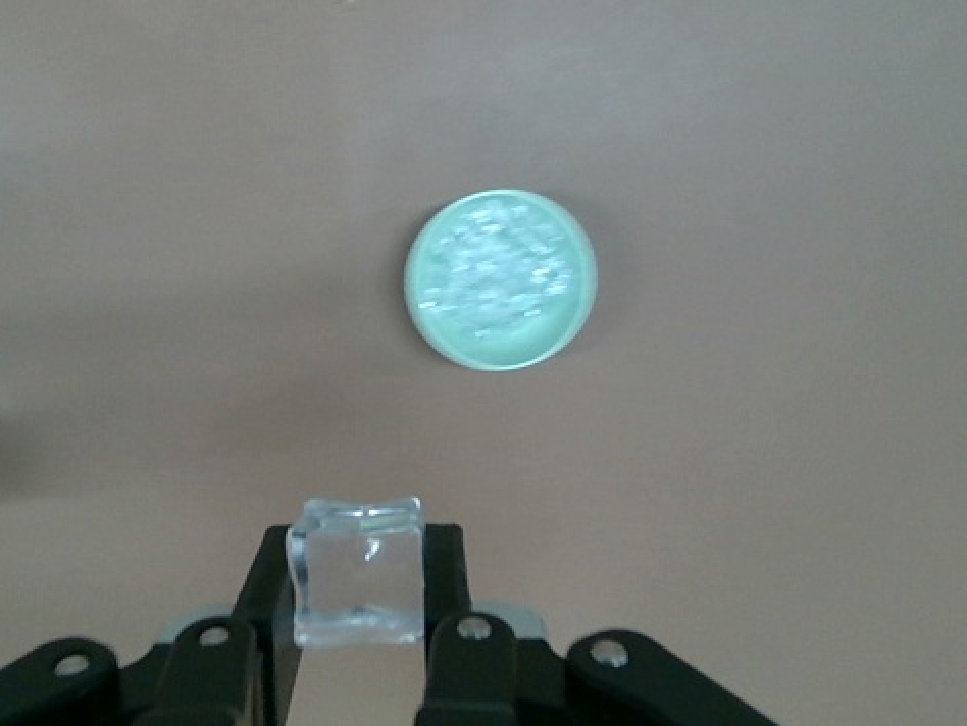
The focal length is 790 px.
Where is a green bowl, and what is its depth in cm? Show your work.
Location: (502, 262)
Opposite edges: (404, 280), (594, 280)
Apparent size = 594 − 404 = 190 px
Physical size ≈ 14.0 cm
Distance from the camera = focal length × physical size ÷ apparent size = 790 × 14.0 ÷ 190 = 58.2 cm
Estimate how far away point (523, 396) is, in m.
0.646
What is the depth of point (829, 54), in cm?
60.4
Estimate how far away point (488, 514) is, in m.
0.661
